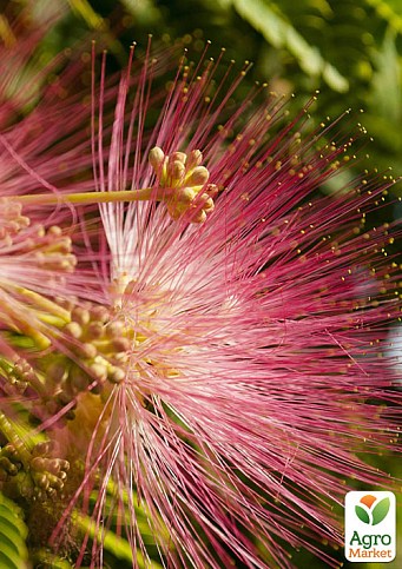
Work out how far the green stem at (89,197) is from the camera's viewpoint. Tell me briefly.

Estimated at 169 mm.

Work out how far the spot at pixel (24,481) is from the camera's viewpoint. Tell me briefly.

Estimated at 170 mm.

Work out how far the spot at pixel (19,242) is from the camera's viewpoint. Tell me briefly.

Estimated at 172 mm.

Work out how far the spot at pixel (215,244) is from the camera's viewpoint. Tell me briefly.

Estimated at 197 mm.

